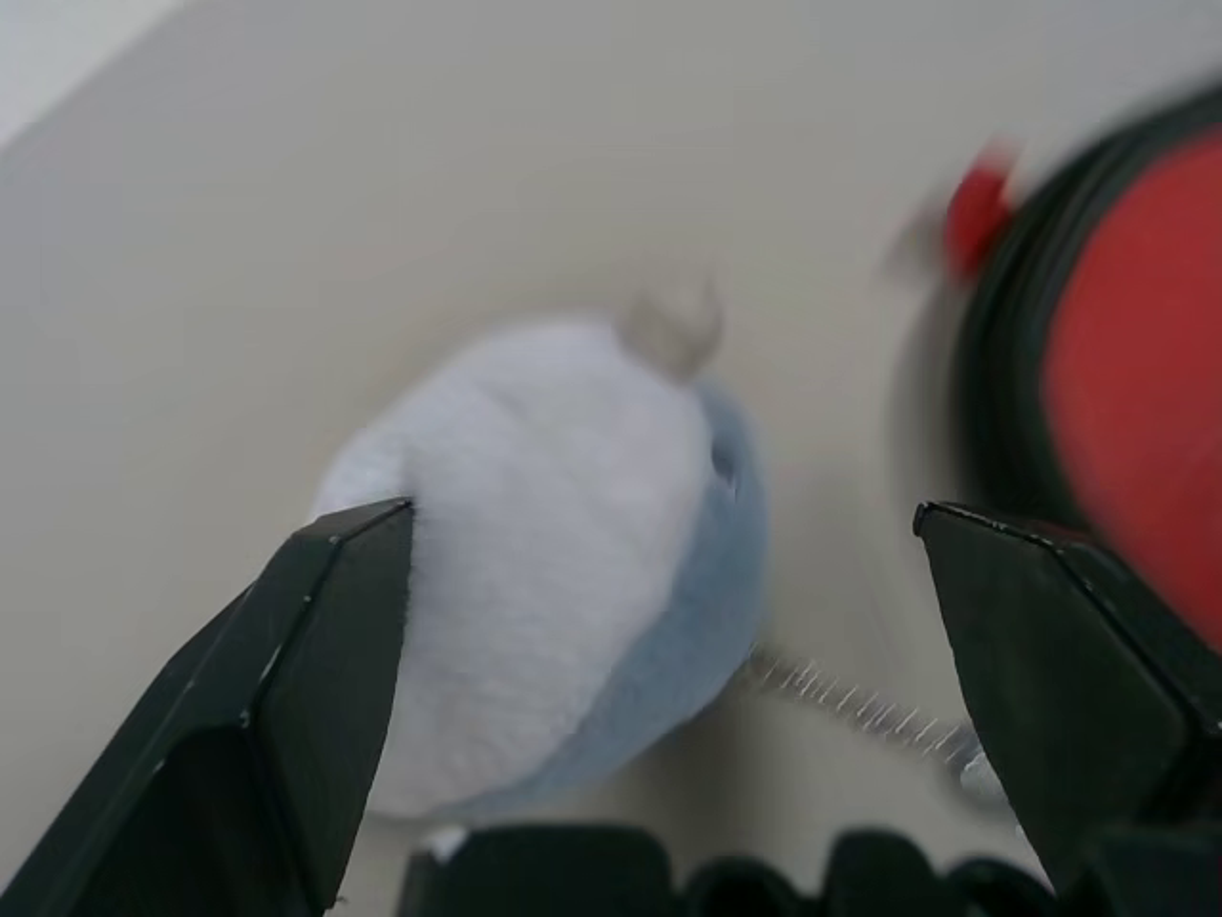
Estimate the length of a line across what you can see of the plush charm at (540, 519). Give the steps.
Actual size ≈ 7.0 cm
Endpoints: (502, 329), (593, 778)
Size in pixels = sqrt((593 - 502)^2 + (778 - 329)^2) = 458 px
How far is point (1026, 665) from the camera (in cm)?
7.9
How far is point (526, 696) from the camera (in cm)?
9.5
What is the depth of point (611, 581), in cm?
10.0
